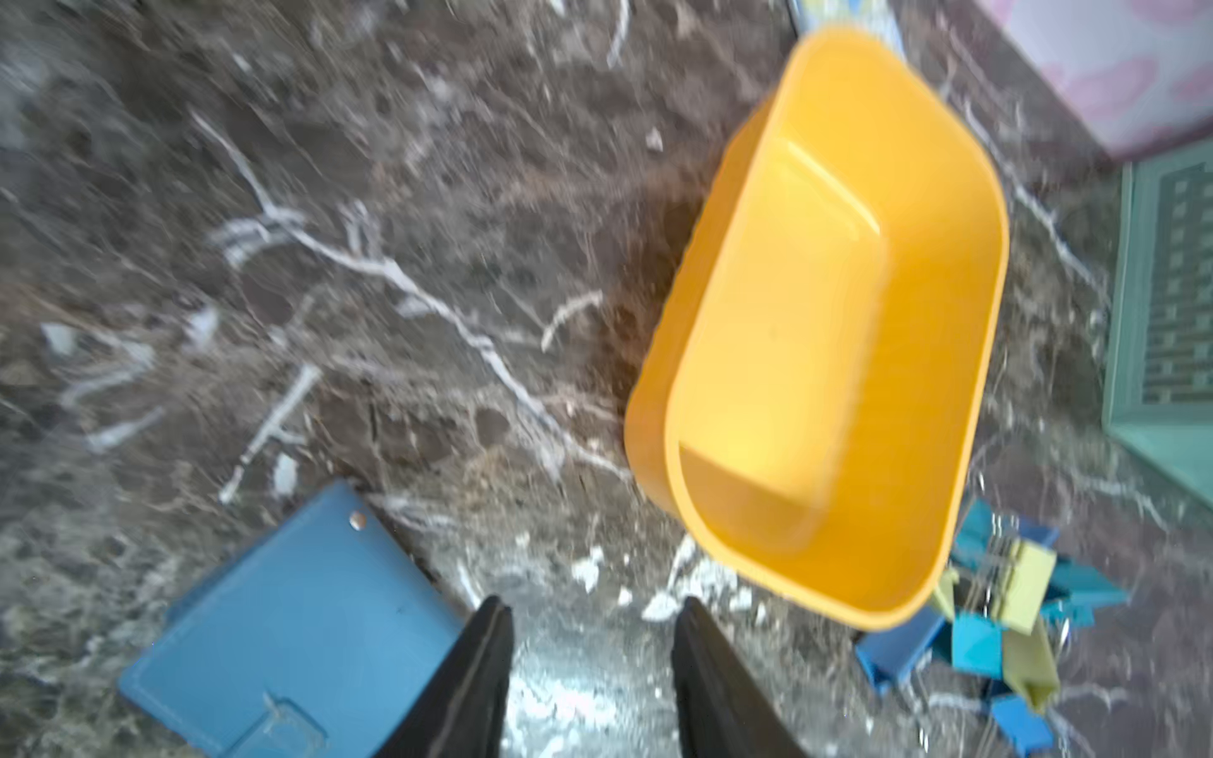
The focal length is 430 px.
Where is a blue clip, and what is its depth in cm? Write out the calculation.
Location: (891, 651)
Edges: (864, 670), (945, 622)
Size in the image = sqrt((945 - 864)**2 + (670 - 622)**2) = 94 px
Physical size ~ 5.4 cm
Depth = focal length * physical size / size in the image = 430 * 5.4 / 94 = 24.7 cm
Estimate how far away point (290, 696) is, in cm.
14.3
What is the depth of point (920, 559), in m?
0.20
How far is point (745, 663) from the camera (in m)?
0.23
